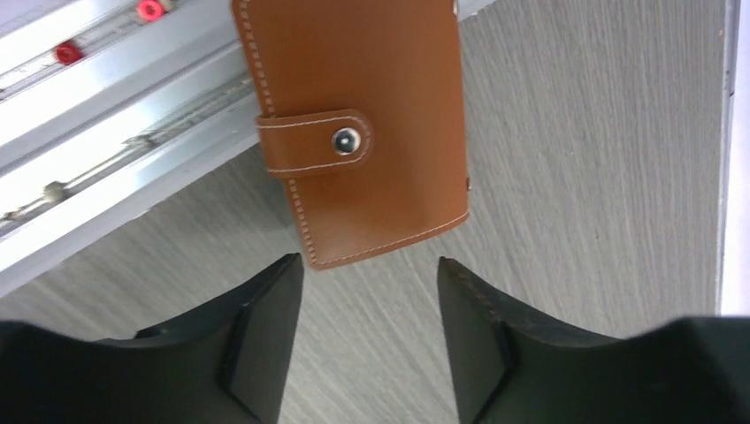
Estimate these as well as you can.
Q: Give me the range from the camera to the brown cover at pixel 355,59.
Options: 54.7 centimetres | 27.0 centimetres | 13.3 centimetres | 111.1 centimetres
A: 13.3 centimetres
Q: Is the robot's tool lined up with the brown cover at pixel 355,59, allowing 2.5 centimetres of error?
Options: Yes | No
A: No
